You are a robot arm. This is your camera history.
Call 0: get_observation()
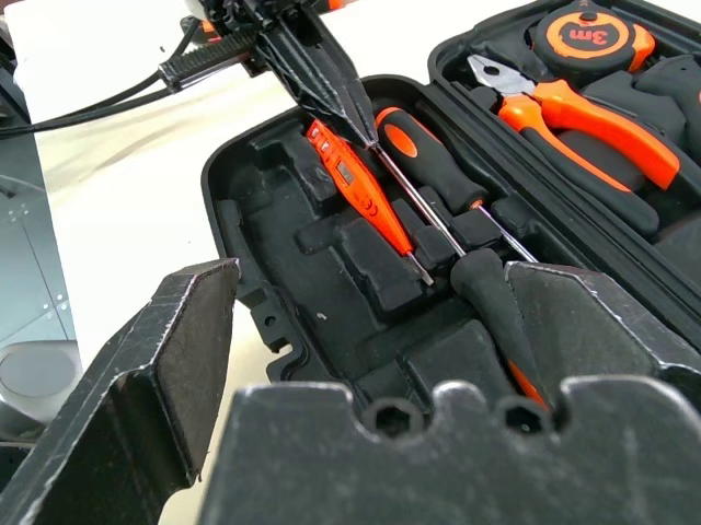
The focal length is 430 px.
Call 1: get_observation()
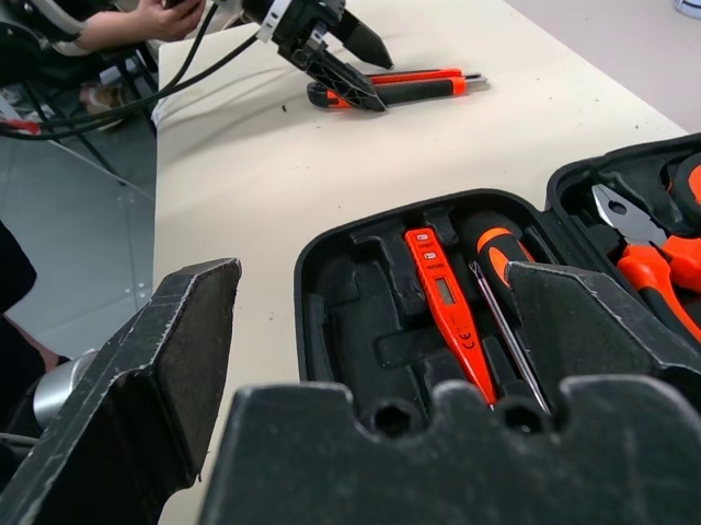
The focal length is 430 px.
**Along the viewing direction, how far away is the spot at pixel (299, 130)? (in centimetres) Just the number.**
36.0

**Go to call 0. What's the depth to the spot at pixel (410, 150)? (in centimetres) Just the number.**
22.8

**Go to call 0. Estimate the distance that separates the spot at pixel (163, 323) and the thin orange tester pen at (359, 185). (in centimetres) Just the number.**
16.1

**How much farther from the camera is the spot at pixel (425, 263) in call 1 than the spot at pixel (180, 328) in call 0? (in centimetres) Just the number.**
16.4

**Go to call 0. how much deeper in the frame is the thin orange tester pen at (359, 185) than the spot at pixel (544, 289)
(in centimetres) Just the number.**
13.0

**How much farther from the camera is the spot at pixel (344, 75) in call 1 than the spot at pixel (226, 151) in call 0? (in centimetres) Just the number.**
9.8

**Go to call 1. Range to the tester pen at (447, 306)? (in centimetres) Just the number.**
21.4

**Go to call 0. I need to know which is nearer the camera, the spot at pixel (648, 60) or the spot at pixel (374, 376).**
spot at pixel (374, 376)

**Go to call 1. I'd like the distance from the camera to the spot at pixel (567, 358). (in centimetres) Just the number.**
7.8

